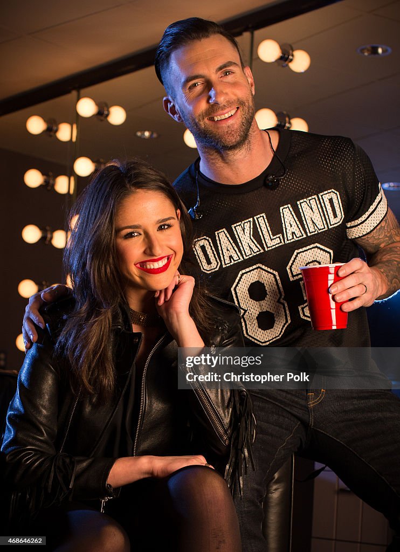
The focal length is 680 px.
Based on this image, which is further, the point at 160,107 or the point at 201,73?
the point at 160,107

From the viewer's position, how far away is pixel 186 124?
6.84 feet

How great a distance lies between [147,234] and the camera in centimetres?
176

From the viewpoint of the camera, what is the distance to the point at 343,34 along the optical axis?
3043mm

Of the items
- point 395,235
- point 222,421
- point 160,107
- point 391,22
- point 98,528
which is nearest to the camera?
point 98,528

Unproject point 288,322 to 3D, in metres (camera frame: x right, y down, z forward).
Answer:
(0.25, 0.13, 1.95)

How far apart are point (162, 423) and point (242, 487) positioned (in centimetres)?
26

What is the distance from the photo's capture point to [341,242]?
198cm

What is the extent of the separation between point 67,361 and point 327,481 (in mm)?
1744

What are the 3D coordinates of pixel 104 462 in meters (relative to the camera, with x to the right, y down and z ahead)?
(-0.22, 0.43, 1.54)

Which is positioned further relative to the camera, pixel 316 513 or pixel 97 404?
pixel 316 513

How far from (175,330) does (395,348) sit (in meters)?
1.22

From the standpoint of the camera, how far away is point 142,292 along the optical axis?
5.99 feet

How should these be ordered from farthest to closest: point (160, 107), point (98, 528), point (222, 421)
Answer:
point (160, 107) > point (222, 421) > point (98, 528)

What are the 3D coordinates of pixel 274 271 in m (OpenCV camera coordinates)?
(0.22, -0.01, 1.96)

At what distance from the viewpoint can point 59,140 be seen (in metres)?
4.20

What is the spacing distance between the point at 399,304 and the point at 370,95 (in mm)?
945

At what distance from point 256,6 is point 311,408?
222 centimetres

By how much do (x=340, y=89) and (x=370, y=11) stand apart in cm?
35

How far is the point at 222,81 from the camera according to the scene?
6.67ft

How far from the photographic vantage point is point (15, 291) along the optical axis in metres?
4.27

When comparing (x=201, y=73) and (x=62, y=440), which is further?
(x=201, y=73)

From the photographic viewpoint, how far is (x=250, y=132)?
6.65 ft
